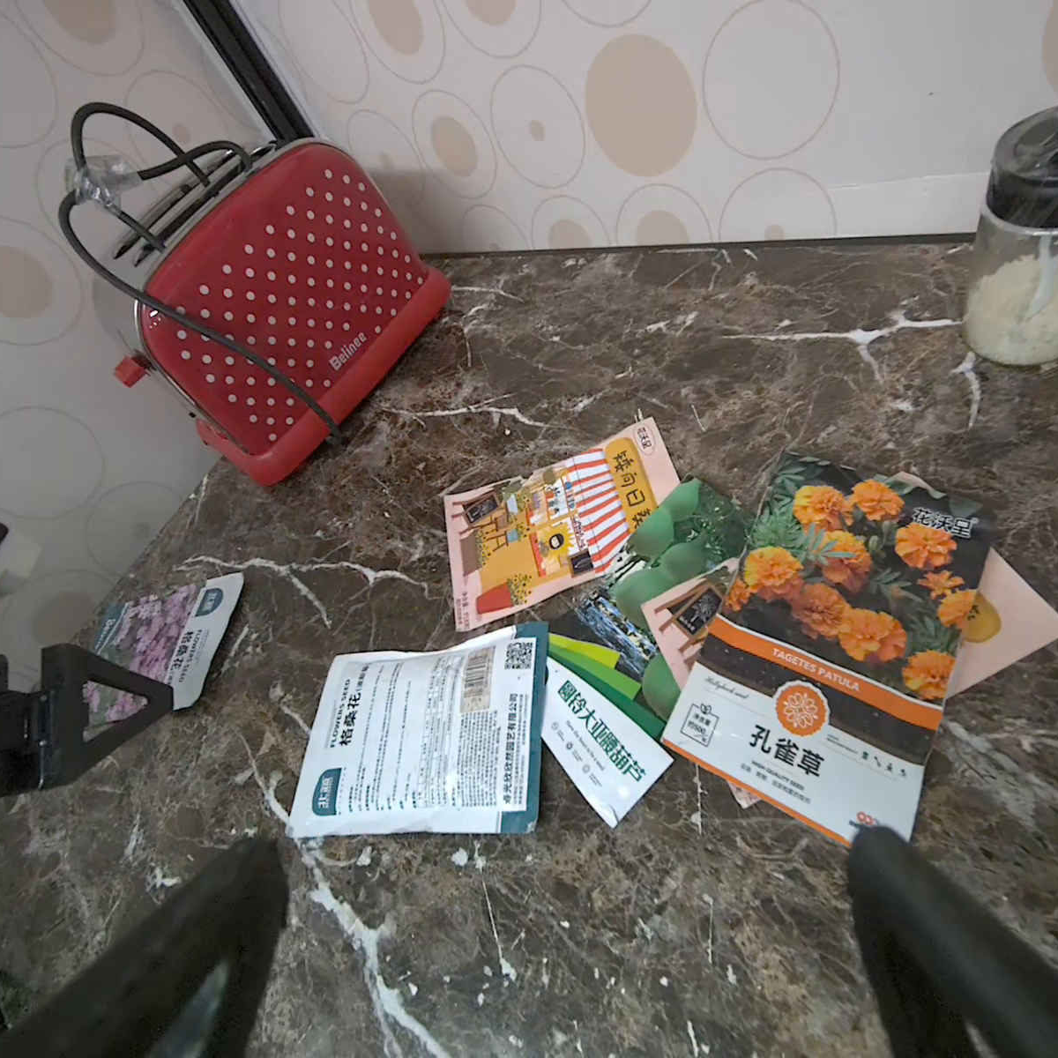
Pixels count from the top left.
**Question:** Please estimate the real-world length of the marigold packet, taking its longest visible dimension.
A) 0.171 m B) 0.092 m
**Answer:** A) 0.171 m

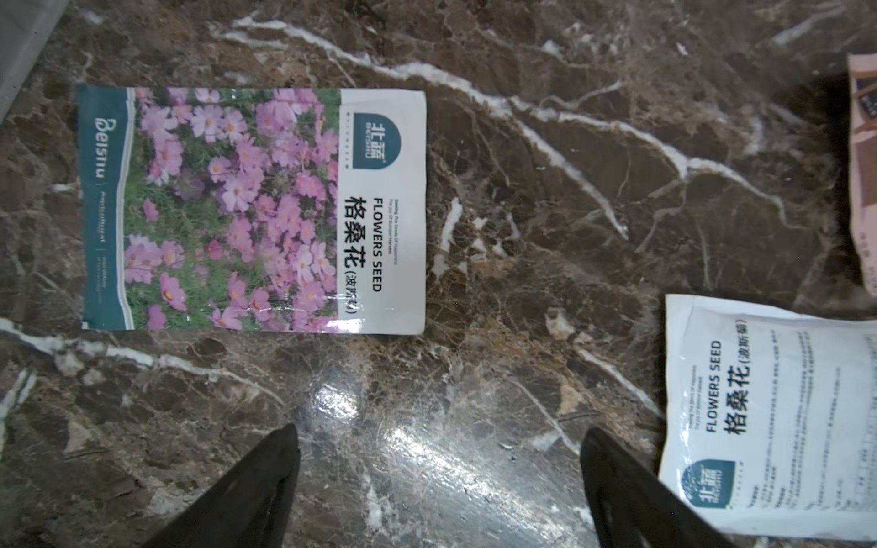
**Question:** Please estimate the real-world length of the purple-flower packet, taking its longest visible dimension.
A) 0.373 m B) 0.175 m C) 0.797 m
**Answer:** B) 0.175 m

